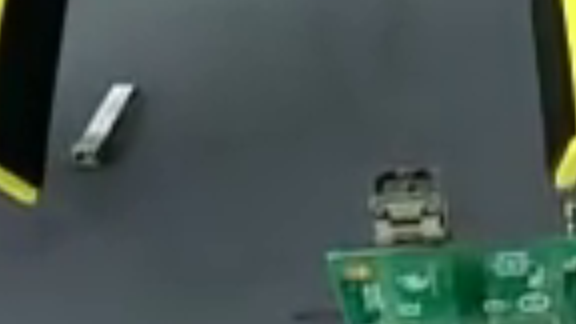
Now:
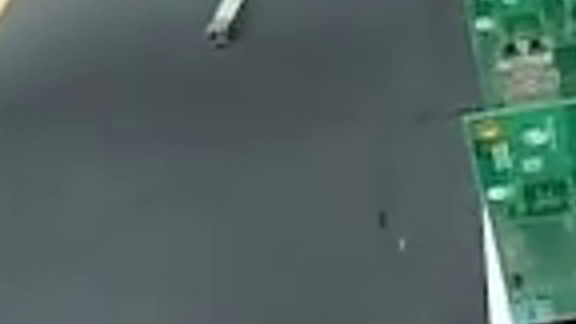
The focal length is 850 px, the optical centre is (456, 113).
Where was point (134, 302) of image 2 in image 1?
out of view
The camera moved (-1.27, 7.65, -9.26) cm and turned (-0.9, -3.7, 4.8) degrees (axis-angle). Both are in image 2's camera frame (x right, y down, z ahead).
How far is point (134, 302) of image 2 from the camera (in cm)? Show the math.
Match in image 1: out of view, so can't triangulate
Estimated depth ≈ 37.7 cm
